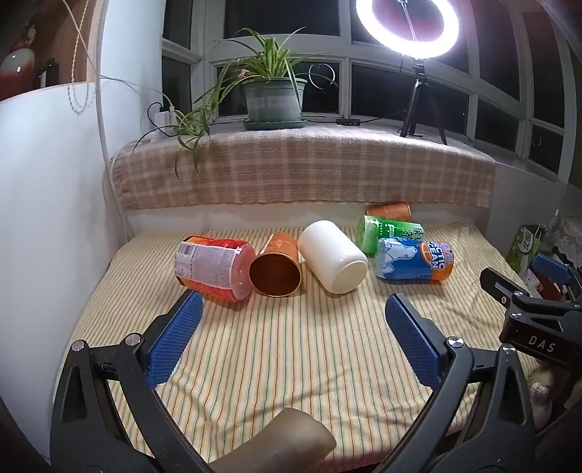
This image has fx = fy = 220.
What's the difference between how far the point at (467, 188) is and how far the point at (221, 382) is from the camera? Reply in plain English. Around 8.8 inches, I think.
What is the distance between the camera and the point at (400, 156)? Reply in plain English. Depth: 15.4 inches.
Let me know the depth of the point at (394, 171). Reply in plain English. The point at (394, 171) sits about 16.0 inches away.
Range to the point at (426, 389)? Reply in plain English. It's roughly 7.0 inches from the lens.
Which one's further back, the point at (177, 178) or the point at (398, 327)? Reply in plain English. Farther: the point at (177, 178)
How far does the point at (400, 156) sit from the point at (221, 382)? Reply in plain English. Estimated: 18.6 inches.
how far the point at (177, 178) from the point at (394, 171)
Reply in plain English. Close to 17.1 inches.
